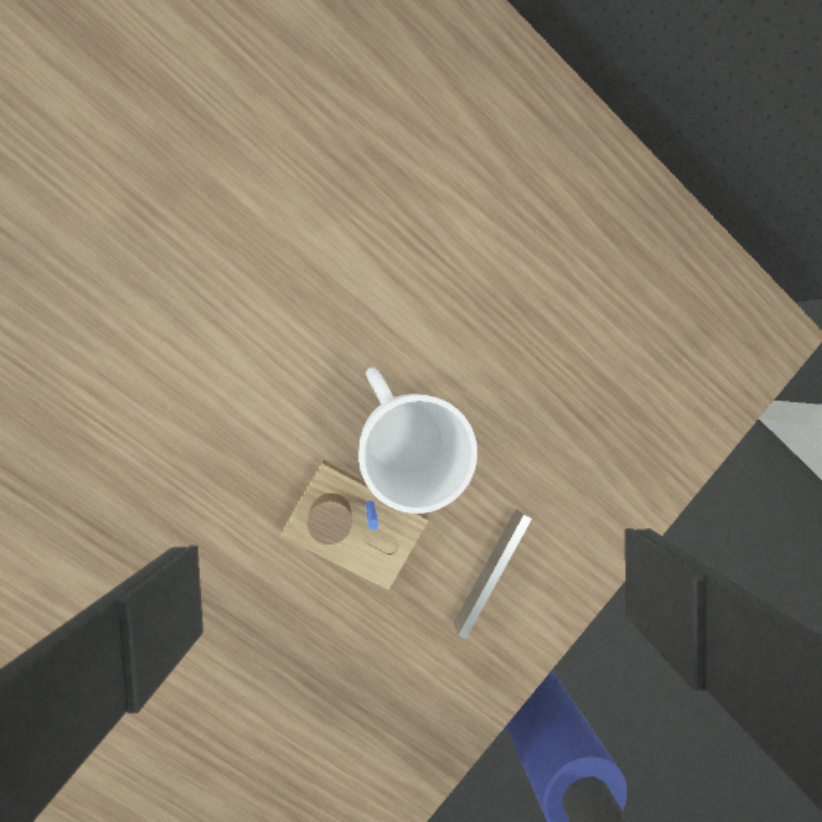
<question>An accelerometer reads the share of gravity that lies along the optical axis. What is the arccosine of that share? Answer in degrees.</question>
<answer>approx. 9°</answer>
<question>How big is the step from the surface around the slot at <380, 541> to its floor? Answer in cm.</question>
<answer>approx. 0.3 cm</answer>
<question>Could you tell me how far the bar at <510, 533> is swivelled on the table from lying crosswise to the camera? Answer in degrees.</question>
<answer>approx. 62°</answer>
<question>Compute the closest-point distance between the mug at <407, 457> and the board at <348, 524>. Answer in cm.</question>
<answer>approx. 1.5 cm</answer>
